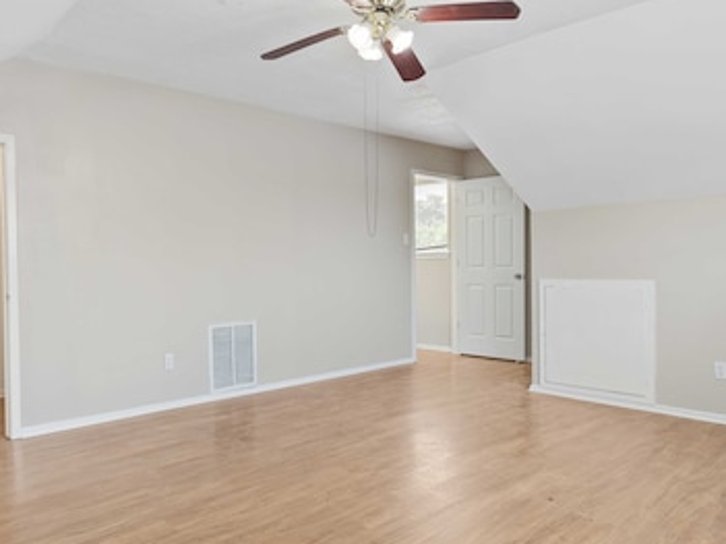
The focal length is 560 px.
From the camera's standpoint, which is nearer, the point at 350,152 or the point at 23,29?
the point at 23,29

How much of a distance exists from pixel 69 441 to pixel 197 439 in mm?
828

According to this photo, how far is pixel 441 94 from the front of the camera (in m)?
4.07

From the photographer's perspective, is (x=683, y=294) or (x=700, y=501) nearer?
(x=700, y=501)

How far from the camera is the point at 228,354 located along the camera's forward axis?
471 centimetres

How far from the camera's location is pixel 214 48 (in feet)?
11.4

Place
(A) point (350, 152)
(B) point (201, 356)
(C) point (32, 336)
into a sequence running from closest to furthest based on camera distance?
(C) point (32, 336) < (B) point (201, 356) < (A) point (350, 152)

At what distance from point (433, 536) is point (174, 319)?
2.78m

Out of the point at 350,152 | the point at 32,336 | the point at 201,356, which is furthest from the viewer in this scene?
the point at 350,152

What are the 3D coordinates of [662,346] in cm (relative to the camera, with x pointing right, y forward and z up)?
(226, 439, -56)

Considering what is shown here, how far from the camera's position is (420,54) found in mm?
3605

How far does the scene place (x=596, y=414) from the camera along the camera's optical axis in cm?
430

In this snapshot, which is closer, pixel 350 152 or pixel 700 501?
pixel 700 501

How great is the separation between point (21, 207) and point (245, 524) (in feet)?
8.58

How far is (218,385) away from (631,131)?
144 inches

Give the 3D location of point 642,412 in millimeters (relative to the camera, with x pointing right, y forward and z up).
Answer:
(2092, 4376, -1054)

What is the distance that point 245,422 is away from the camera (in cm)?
401

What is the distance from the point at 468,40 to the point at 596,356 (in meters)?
2.80

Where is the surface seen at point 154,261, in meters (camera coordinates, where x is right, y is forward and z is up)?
(-1.64, 4.25, 0.08)

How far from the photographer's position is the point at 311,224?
5.35 metres

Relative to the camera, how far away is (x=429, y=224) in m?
7.78

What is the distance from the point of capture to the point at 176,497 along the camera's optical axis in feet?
8.97

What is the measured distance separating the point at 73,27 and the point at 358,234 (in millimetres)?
3316
